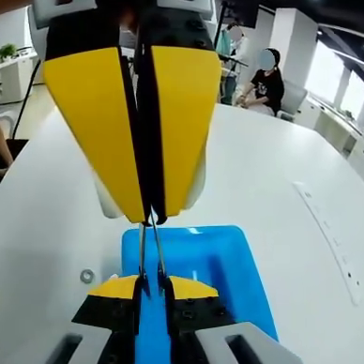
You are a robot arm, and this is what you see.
Please give distance of the blue container at pixel (215,259) from the white table at pixel (33,241). Report lengths in cm.
21.7 centimeters
Which is at less depth: the white table at pixel (33,241) or the spot at pixel (246,70)?
the white table at pixel (33,241)
How far would I have to move to get from the spot at pixel (90,209) to the spot at pixel (175,147) in a straight line? Report lengths in cm.
22.1 centimeters
Not the pixel distance, the real one: how far is the spot at pixel (88,194) from the spot at pixel (284,59)? Report lengths in cm.
422.8 centimeters
Next: the blue container at pixel (215,259) or the spot at pixel (175,147), which is closer to the camera?
the spot at pixel (175,147)
How much distance lies between the spot at pixel (232,50) and the spot at pixel (298,174), point to point? Report lengths in cm.
243.5 centimeters
Given the spot at pixel (90,209) and the spot at pixel (232,50), return the one farther from the camera.
the spot at pixel (232,50)
